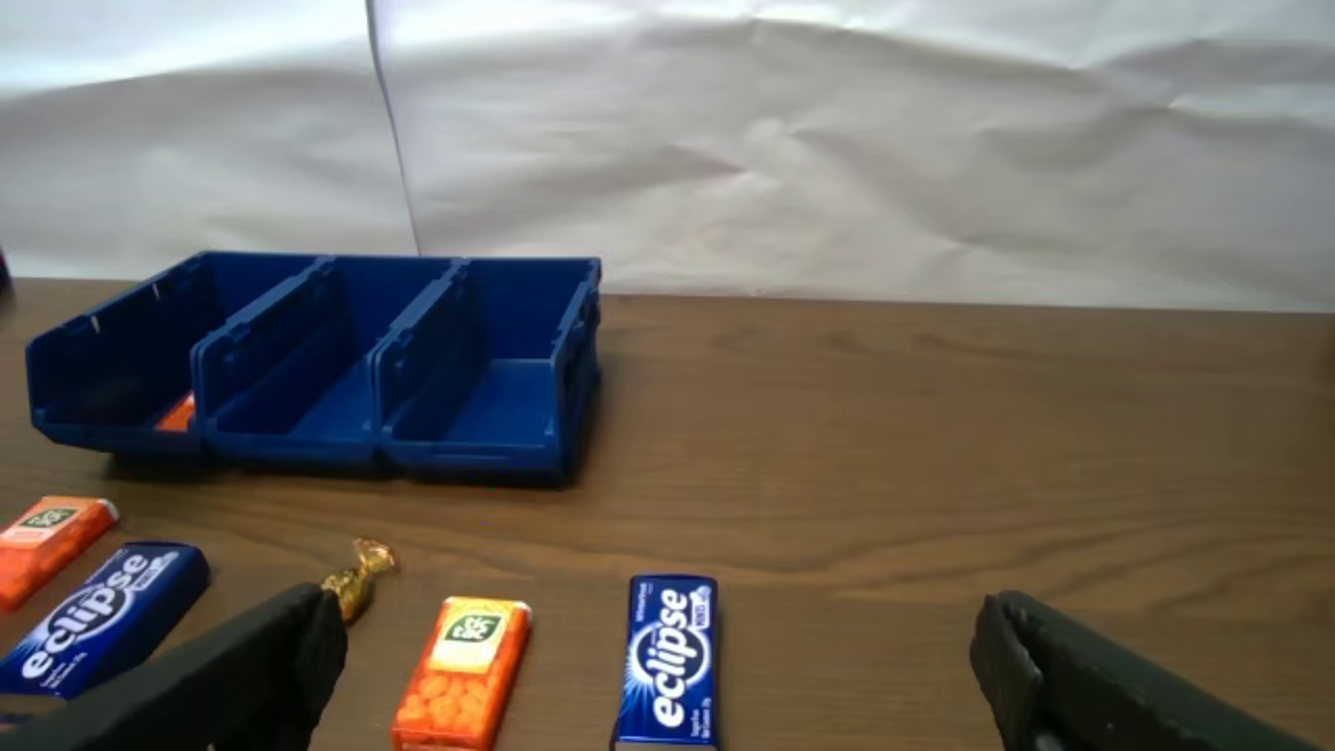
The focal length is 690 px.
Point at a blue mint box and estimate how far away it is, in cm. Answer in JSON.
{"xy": [670, 689], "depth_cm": 25.1}
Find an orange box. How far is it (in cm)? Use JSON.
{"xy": [451, 708], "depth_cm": 25.3}
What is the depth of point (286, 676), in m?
0.084
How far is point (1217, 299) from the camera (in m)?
0.594
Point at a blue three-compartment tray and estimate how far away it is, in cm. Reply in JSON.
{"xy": [345, 372], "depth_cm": 49.9}
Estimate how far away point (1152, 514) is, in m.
0.366
